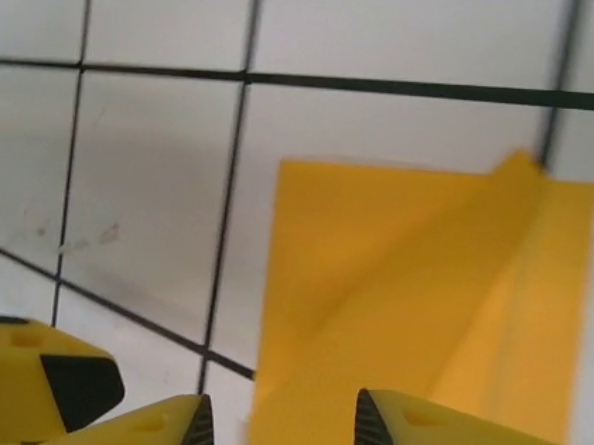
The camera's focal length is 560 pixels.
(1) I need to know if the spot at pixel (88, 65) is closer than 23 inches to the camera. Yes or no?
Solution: yes
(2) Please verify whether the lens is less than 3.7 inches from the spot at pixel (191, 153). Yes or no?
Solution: no
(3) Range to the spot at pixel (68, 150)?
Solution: 10.0 inches
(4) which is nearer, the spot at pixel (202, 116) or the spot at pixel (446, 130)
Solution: the spot at pixel (446, 130)
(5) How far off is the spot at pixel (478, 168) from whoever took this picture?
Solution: 5.8 inches
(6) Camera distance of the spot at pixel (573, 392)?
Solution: 5.3 inches
